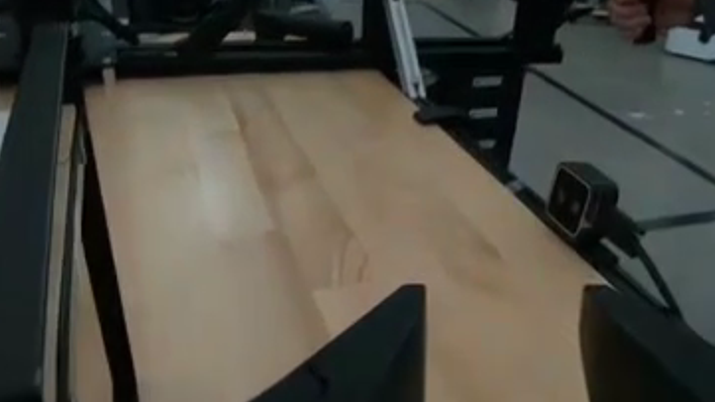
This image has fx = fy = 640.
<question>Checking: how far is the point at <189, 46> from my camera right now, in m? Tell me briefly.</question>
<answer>In camera coordinates, the point at <189, 46> has a depth of 0.796 m.</answer>
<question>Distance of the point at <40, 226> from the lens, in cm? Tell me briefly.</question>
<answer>From the lens, the point at <40, 226> is about 13.3 cm away.</answer>
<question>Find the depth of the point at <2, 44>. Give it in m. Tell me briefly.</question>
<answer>From the lens, the point at <2, 44> is about 0.751 m away.</answer>
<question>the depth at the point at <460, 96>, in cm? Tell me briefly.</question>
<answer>Along the camera's viewing axis, the point at <460, 96> is 91.0 cm out.</answer>
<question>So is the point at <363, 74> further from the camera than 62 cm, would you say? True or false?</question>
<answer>true</answer>
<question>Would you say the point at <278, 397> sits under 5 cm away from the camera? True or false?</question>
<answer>false</answer>
